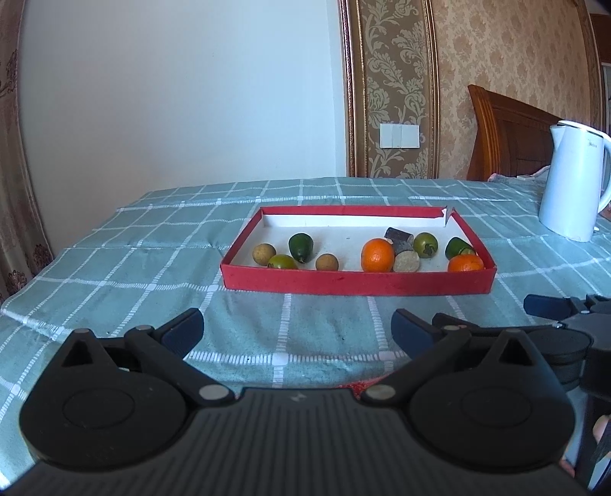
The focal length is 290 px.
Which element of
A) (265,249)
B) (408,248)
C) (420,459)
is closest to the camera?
(420,459)

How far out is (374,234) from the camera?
42.0 centimetres

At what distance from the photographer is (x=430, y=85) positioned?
0.881 metres

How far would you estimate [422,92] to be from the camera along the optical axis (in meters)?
0.887

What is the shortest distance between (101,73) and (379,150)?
104.0 centimetres

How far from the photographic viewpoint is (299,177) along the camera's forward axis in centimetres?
101.2

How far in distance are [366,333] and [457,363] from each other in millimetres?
176

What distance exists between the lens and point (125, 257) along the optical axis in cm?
39.7

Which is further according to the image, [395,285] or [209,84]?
[209,84]

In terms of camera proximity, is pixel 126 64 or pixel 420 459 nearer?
pixel 420 459

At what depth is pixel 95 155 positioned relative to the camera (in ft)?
2.609

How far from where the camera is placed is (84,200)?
0.842m

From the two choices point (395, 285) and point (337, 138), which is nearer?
point (395, 285)

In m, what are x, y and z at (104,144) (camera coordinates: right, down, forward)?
(-0.681, -0.343, 0.790)

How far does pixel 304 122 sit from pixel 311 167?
0.547 feet

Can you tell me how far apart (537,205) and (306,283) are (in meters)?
0.667

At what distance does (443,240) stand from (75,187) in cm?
115.4

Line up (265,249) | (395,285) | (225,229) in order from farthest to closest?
(225,229), (265,249), (395,285)

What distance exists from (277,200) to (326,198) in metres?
0.103

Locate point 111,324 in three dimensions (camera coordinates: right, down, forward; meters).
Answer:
(-0.207, 0.092, 0.258)

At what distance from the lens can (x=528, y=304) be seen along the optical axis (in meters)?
0.187

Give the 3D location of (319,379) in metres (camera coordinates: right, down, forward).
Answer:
(0.017, 0.107, 0.201)

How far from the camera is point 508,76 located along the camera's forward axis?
3.209ft
